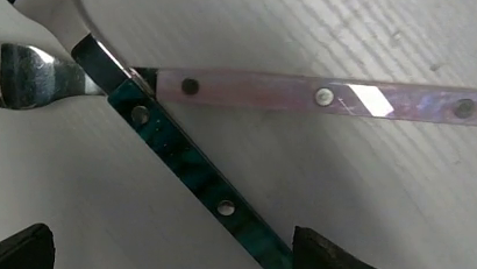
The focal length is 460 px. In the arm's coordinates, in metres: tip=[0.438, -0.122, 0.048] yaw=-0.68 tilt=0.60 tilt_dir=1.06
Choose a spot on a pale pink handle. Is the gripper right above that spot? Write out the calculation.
Pale pink handle: at (324, 97)
Where the gripper would land: (183, 191)
Offset right in the picture ≈ 0.051 m
Offset up in the picture ≈ 0.039 m
Picture right, in the arm's axes = (cos(yaw), sin(yaw)) = (cos(-0.68), sin(-0.68)) = (0.778, -0.629)
Picture up, in the arm's axes = (-sin(yaw), cos(yaw)) = (0.629, 0.778)
Move = offset right × picture right + offset up × picture up = 0.051 × (0.778, -0.629) + 0.039 × (0.629, 0.778) = (0.064, -0.002) m
New position = tip + move = (0.438, -0.122) + (0.064, -0.002) = (0.502, -0.124) m
Distance to move = √(0.064² + (-0.002)²) = 0.064 m
Lined up (within 0.02 m)? 0.064 ≥ 0.02, so no
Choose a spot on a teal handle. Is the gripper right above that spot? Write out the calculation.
Teal handle: at (194, 164)
Where the gripper would land: (183, 191)
Offset right in the picture ≈ 0.006 m
Offset up in the picture ≈ 0.014 m
Picture right, in the arm's axes = (cos(yaw), sin(yaw)) = (cos(-0.68), sin(-0.68)) = (0.778, -0.629)
Picture up, in the arm's axes = (-sin(yaw), cos(yaw)) = (0.629, 0.778)
Move = offset right × picture right + offset up × picture up = 0.006 × (0.778, -0.629) + 0.014 × (0.629, 0.778) = (0.013, 0.007) m
New position = tip + move = (0.438, -0.122) + (0.013, 0.007) = (0.451, -0.115) m
Distance to move = √(0.013² + 0.007²) = 0.015 m
Lined up (within 0.02 m)? 0.015 < 0.02, so yes
